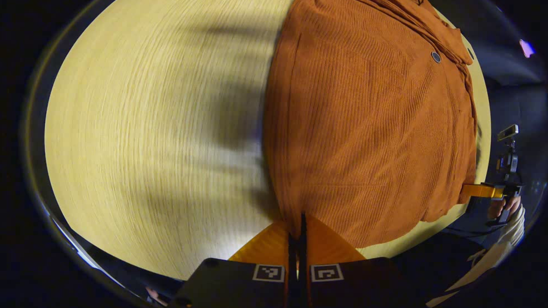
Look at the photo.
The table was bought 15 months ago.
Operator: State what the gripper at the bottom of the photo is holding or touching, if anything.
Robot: The gripper's fingers are at the edge of an orange ribbed garment and seem to be gripping it.
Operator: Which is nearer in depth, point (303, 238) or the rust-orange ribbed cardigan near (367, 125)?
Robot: point (303, 238)
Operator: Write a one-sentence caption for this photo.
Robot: A gripper reaches the edge of an orange ribbed garment lying on a pale wooden table.
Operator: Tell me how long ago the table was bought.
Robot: The table was bought 15 months ago.
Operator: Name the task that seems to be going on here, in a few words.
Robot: Folding or straightening a garment
